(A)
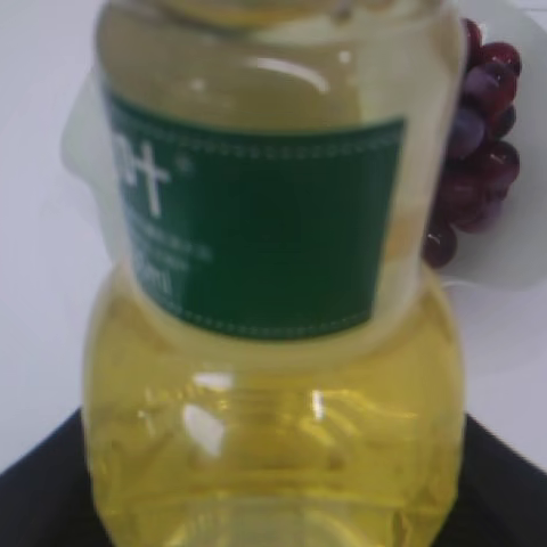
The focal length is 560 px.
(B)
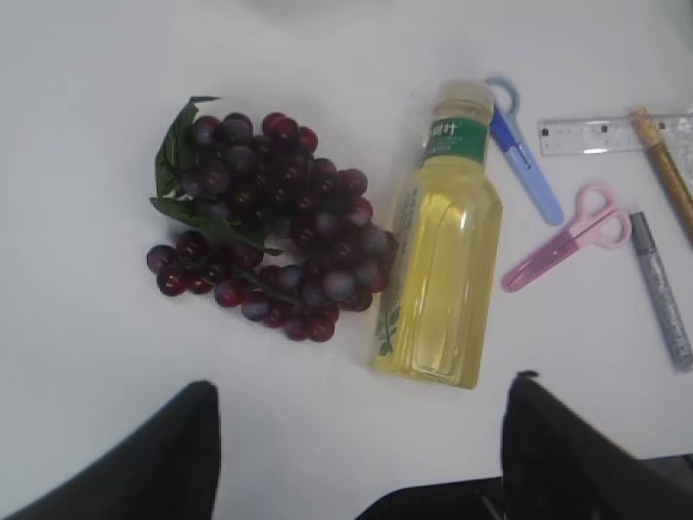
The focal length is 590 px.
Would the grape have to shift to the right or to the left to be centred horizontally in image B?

right

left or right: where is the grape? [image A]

right

